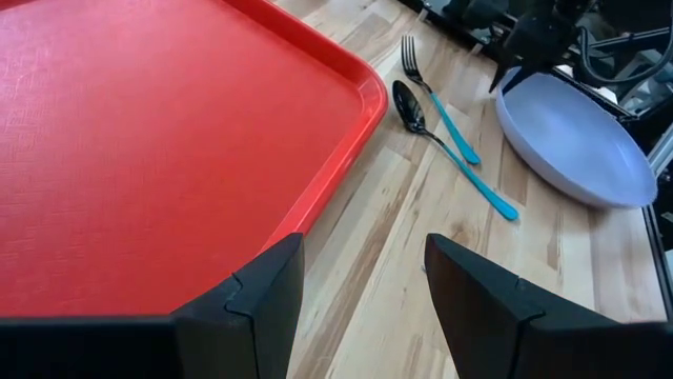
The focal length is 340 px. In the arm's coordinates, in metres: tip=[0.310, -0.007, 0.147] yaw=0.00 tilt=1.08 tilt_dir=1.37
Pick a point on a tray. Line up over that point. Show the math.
Tray: at (192, 114)
Where the gripper would land: (272, 361)
Gap right in the image ~ -0.098 m
Gap up in the image ~ 0.188 m
Image right, in the arm's axes = (cos(yaw), sin(yaw)) = (cos(0.00), sin(0.00)) = (1.000, 0.000)
Image up, in the arm's axes = (-sin(yaw), cos(yaw)) = (0.000, 1.000)
Move = gap right * image right + gap up * image up = -0.098 * (1.000, 0.000) + 0.188 * (0.000, 1.000) = (-0.098, 0.188) m
Target = tip + move = (0.310, -0.007) + (-0.098, 0.188) = (0.212, 0.181) m
Length of the move = sqrt((-0.098)**2 + 0.188**2) = 0.212 m
Lined up before moving (within 0.02 m)? 0.212 >= 0.02, so no
